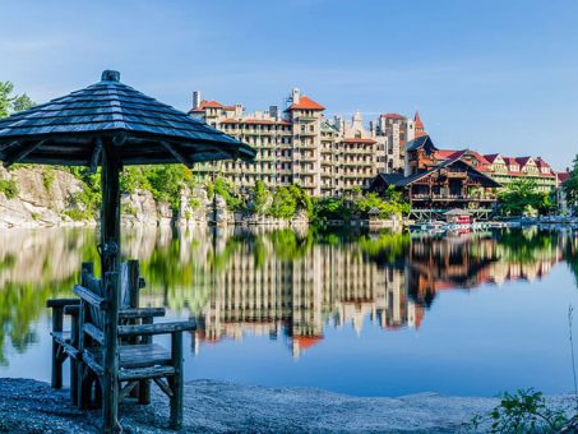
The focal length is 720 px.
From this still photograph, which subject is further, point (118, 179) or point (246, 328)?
point (246, 328)

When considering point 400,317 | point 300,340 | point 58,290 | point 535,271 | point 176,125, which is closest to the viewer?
point 176,125

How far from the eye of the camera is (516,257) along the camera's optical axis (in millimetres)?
40145

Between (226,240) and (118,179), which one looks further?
(226,240)

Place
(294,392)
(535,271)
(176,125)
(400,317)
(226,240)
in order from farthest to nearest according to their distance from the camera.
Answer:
(226,240), (535,271), (400,317), (294,392), (176,125)

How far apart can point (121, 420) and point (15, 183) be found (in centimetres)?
7428

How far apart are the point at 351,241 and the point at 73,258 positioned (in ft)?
74.3

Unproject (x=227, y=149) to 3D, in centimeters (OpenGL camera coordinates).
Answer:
(-70, 77, -836)

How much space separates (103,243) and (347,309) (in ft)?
46.1

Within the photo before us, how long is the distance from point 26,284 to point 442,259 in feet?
73.4

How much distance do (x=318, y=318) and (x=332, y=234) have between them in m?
46.4

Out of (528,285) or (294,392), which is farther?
(528,285)

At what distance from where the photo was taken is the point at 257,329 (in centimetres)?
1806

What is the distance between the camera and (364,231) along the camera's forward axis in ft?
238

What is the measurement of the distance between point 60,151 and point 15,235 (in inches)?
2137

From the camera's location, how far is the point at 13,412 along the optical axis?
26.4 ft

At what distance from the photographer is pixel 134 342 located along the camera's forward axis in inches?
342

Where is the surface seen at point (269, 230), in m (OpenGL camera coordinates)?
(-2.03, -1.44, -78.08)

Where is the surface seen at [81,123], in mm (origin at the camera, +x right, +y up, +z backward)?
(-2101, 950, -7402)

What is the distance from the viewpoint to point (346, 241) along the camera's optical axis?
53.1m

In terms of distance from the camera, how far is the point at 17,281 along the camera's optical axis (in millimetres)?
26385

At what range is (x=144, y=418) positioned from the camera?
8.11m

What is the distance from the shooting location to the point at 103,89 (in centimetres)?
811
